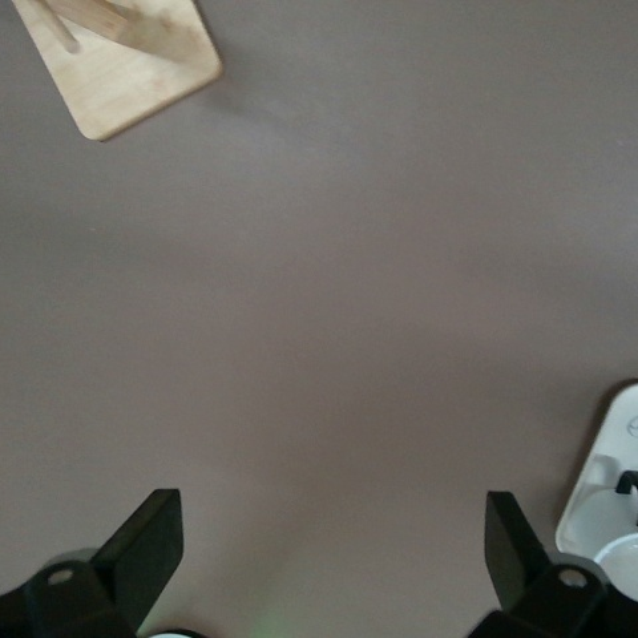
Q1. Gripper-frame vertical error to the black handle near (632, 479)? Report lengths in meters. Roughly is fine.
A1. down by 0.12 meters

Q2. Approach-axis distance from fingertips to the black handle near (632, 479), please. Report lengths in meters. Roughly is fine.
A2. 0.33 meters

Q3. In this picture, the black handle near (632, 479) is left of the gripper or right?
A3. right

